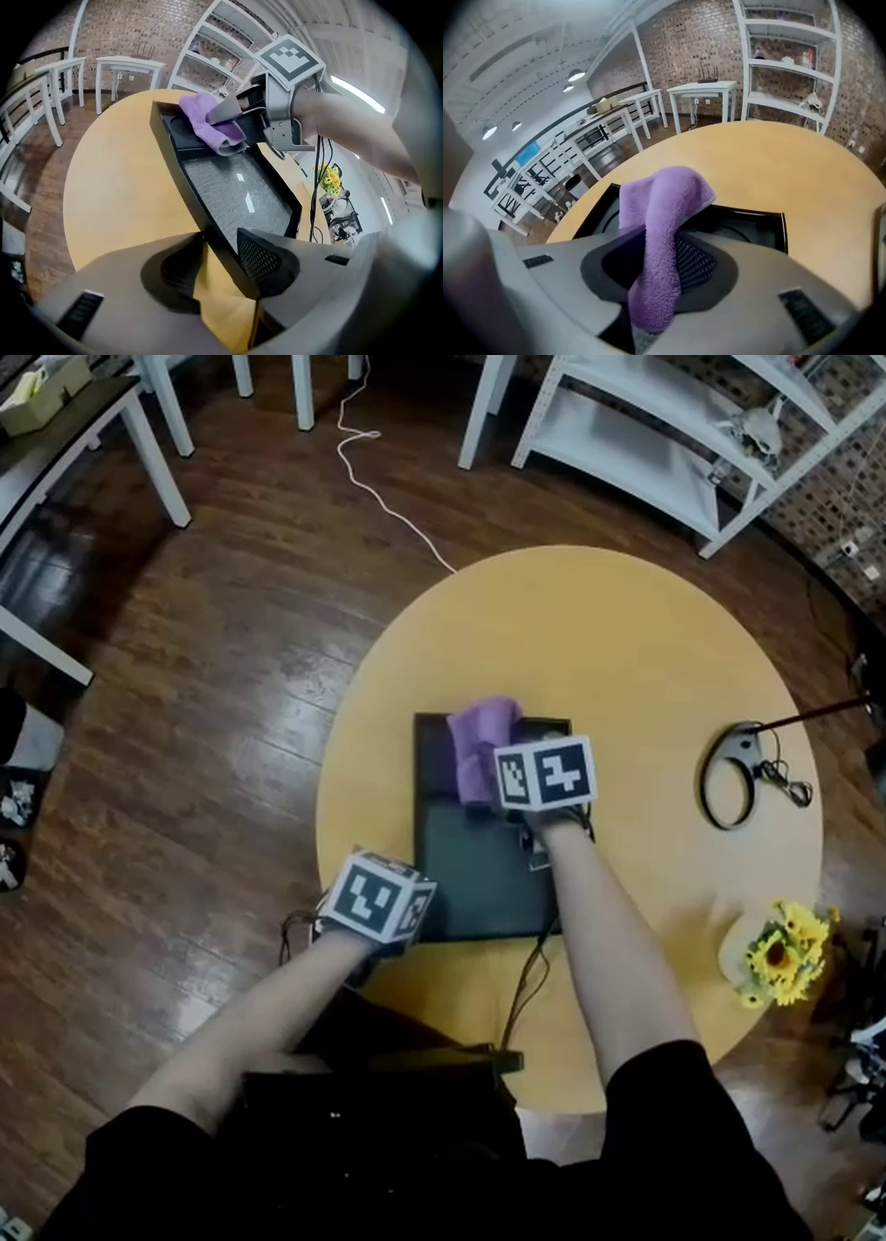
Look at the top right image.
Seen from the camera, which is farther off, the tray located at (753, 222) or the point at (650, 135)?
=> The point at (650, 135).
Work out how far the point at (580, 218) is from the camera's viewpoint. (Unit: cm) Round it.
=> Around 18 cm.
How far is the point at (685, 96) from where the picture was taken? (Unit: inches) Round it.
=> Around 50 in.
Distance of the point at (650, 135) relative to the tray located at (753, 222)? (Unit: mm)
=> Around 2120 mm.
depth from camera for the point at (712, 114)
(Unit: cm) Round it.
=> Around 187 cm.
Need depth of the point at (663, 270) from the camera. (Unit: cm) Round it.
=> Around 8 cm.
